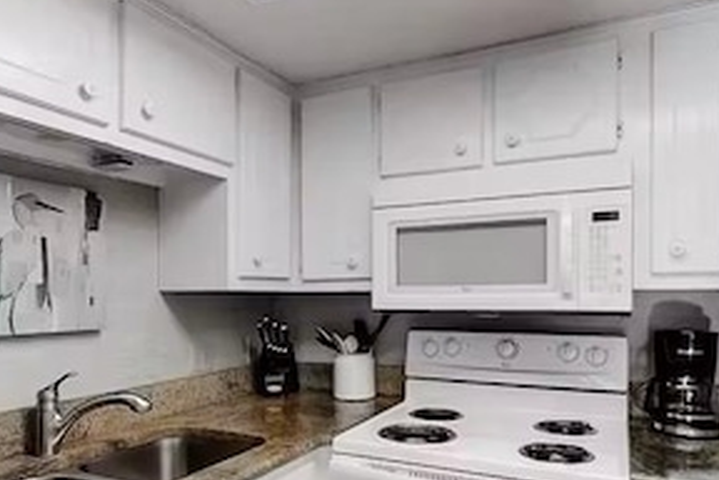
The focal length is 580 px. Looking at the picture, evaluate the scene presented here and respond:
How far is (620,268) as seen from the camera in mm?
1651

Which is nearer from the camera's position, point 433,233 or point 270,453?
point 270,453

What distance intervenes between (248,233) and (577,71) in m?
1.21

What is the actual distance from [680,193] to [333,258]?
1.18 m

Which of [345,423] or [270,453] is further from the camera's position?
[345,423]

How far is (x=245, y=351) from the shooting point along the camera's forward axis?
8.30 feet

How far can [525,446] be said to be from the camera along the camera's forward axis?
1.57 metres

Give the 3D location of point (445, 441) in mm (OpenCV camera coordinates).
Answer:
(250, 585, 1647)

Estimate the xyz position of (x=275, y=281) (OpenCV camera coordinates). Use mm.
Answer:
(-316, 163, 2202)

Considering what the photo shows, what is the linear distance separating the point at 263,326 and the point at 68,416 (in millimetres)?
954

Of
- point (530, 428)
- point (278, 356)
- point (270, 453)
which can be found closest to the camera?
point (270, 453)

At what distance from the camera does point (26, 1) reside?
1.31m

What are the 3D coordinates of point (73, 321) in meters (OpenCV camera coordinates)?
(-0.87, 0.25, 1.78)

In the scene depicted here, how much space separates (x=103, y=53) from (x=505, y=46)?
1228 mm

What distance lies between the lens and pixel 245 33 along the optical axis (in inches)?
74.3

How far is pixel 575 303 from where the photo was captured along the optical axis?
1680mm

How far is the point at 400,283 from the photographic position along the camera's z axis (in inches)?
76.3

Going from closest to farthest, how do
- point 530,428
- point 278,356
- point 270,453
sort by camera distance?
1. point 270,453
2. point 530,428
3. point 278,356

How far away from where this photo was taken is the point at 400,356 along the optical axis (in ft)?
7.79

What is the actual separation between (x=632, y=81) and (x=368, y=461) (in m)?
1.36

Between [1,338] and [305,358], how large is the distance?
50.2 inches

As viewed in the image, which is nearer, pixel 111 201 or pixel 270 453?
pixel 270 453

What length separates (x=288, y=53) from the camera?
2.04 meters
